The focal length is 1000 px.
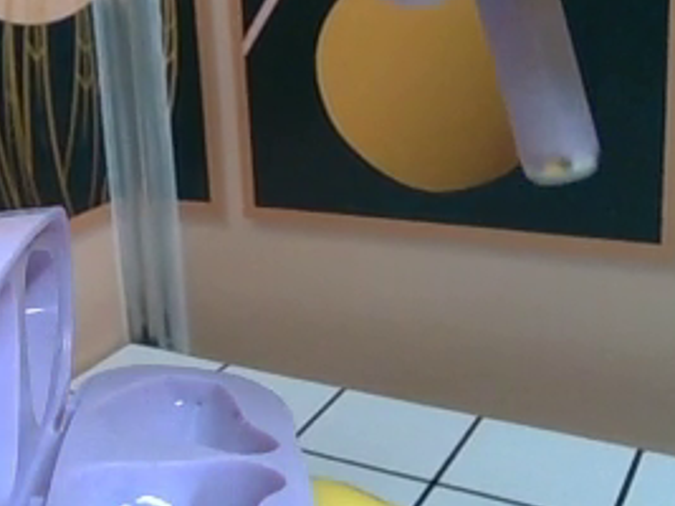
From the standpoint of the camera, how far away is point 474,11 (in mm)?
715

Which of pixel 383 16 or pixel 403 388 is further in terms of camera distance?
pixel 403 388

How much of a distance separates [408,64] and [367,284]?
7.00 inches

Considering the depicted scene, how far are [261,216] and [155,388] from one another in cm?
75.0

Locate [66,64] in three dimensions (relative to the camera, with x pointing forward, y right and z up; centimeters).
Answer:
(77.6, -21.6, 15.1)

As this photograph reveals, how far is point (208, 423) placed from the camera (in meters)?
0.09

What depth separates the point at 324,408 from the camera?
0.73 metres

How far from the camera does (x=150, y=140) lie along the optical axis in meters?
0.84

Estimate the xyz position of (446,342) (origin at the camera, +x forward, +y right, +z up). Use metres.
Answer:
(0.797, 0.080, -0.067)

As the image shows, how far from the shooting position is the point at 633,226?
0.72 m

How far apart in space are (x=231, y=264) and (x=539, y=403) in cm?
27.0

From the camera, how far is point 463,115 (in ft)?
2.43

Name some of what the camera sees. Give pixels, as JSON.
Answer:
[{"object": "lilac earbud", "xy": [496, 26]}]

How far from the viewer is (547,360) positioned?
30.17 inches

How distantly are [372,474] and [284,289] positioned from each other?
24.0cm

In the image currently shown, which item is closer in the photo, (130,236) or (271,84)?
(271,84)

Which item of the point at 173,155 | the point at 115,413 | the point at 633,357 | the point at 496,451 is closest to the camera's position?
the point at 115,413

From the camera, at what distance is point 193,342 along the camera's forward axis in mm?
908
